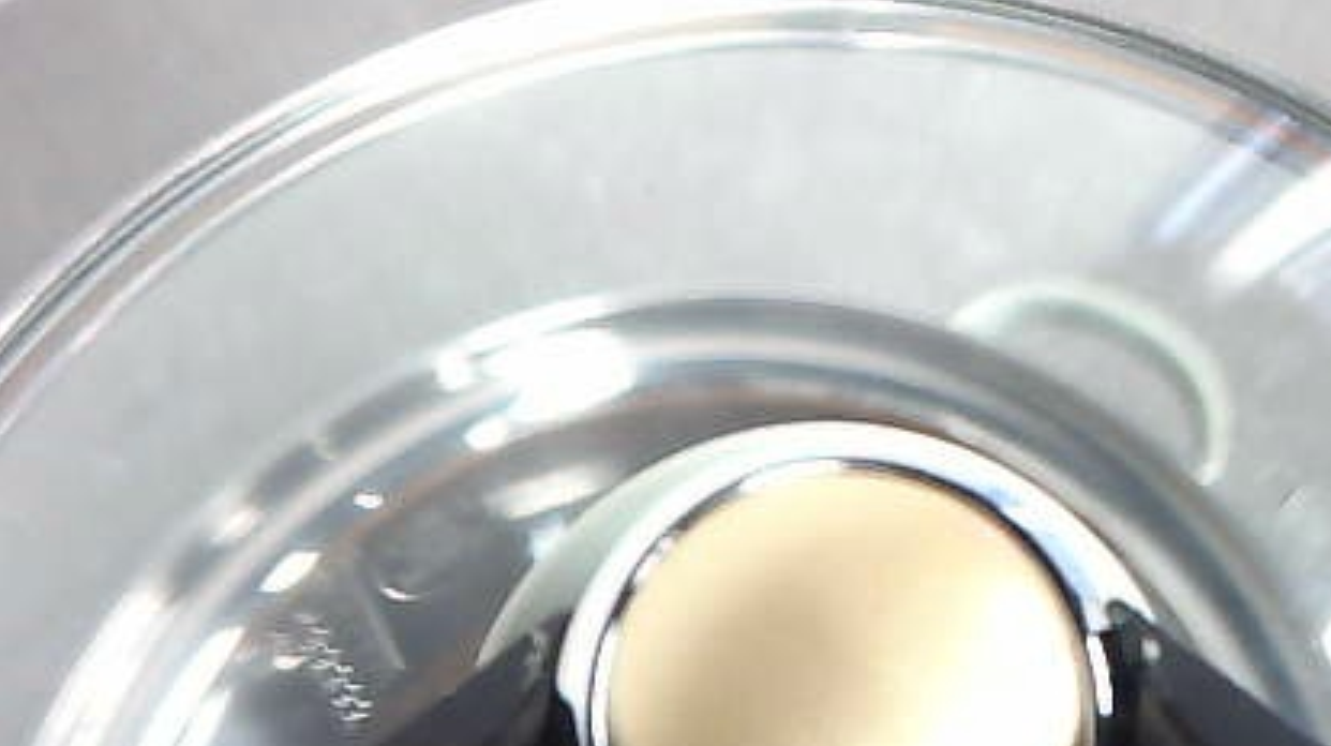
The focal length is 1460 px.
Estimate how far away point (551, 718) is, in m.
0.112
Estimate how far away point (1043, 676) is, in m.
0.107
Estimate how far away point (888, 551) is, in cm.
11.0
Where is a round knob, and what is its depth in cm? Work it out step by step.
Location: (850, 664)
Edge pixels: (609, 715), (1091, 715)
Size in the image = 1091 - 609 = 482 px
True size: about 3.5 cm
Depth = focal length * true size / size in the image = 1460 * 3.5 / 482 = 10.6 cm
